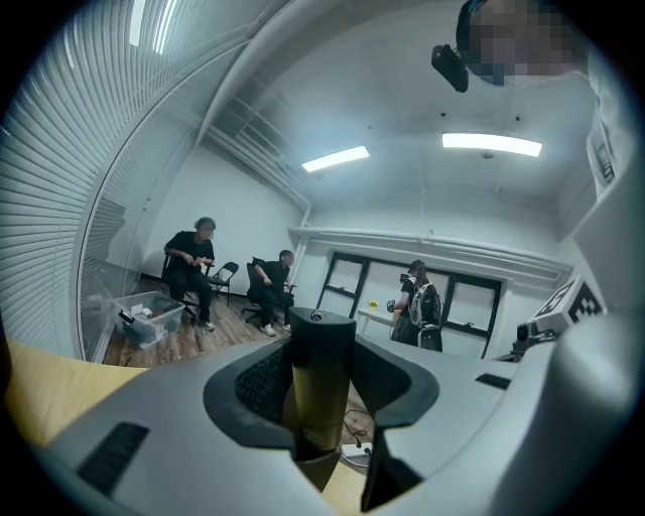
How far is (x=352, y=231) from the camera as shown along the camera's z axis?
2.83 meters

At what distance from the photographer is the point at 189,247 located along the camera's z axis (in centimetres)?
142.7

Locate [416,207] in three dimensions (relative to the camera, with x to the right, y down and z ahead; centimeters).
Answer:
(185.2, -102.6, 262.9)

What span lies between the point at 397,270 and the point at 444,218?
4.499 ft

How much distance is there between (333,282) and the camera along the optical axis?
370.9 centimetres

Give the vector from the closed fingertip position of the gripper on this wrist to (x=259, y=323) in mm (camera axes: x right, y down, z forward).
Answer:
(-1054, 1011, 2212)

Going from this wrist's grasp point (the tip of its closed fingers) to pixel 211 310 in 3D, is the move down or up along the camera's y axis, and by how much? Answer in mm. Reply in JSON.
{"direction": "down", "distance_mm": 735}

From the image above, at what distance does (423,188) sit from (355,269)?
7.355 feet

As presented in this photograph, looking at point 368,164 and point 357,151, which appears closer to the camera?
point 357,151

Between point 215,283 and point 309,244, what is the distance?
2.53m

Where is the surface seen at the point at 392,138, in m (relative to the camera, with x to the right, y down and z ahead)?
(1.141, -1.969, 1.967)

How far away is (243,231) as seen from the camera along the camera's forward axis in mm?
3092

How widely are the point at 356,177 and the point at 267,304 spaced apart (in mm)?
3096

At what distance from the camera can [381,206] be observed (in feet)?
10.04

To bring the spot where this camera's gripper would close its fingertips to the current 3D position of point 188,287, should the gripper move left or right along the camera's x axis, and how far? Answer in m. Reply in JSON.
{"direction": "left", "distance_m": 1.583}

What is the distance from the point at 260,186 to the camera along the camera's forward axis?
3.26 metres

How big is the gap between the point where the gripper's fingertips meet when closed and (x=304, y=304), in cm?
374.5

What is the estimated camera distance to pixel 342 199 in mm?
3704

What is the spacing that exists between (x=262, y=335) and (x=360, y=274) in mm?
2337

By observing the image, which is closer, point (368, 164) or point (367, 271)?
point (368, 164)

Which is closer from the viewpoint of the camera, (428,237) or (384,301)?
(428,237)

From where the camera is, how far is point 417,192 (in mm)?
2661

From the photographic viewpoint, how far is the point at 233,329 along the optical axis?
1770 millimetres

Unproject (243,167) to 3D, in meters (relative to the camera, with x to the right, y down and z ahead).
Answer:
(-1.761, -2.043, 2.875)

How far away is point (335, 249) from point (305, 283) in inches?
44.93

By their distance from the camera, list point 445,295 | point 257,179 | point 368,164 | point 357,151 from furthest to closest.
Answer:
point 257,179
point 368,164
point 445,295
point 357,151

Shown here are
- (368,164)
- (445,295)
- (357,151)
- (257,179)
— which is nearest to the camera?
(357,151)
